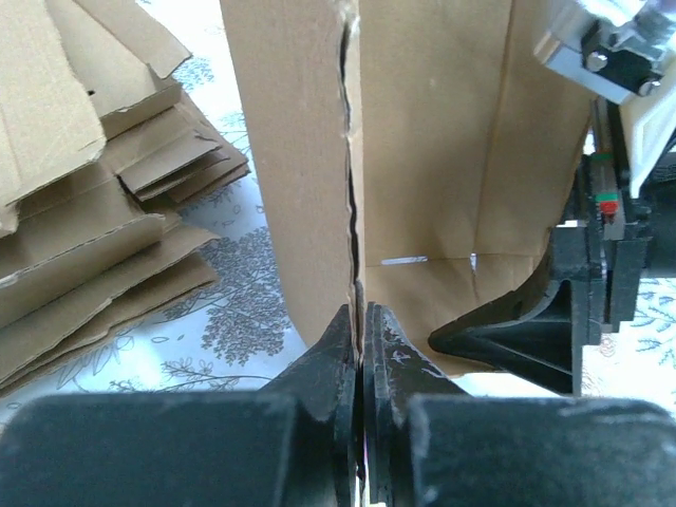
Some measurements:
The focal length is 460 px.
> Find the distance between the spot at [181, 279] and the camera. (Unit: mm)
250 mm.
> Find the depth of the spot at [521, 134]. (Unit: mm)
237 mm.
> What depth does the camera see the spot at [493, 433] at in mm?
30 mm.
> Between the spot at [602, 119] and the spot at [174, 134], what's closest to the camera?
The spot at [602, 119].
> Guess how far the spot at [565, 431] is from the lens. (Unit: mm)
30 mm.
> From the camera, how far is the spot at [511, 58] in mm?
212 mm.
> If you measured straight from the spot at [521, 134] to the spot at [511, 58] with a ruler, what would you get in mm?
42 mm.
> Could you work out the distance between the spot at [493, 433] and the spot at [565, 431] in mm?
5 mm.
